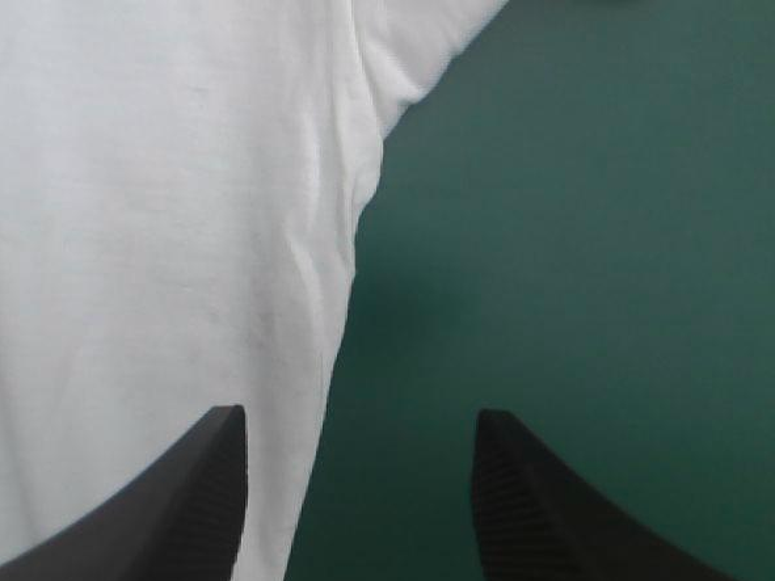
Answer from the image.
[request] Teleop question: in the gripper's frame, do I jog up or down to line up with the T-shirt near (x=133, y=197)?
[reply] Move up.
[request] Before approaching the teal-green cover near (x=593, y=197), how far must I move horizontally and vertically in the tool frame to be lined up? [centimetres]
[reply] Shift 7.1cm to the right and 2.8cm up.
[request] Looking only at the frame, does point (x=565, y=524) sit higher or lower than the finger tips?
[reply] In the frame, point (x=565, y=524) appears lower than the finger tips.
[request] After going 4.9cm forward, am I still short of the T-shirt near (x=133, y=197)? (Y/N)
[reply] Y
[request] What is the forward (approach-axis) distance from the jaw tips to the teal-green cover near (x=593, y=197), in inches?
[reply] Something like 3.6in.
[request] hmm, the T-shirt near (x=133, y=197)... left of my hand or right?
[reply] Left!
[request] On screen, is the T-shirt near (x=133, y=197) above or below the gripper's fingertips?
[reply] In the camera image, the T-shirt near (x=133, y=197) is above the gripper's fingertips.
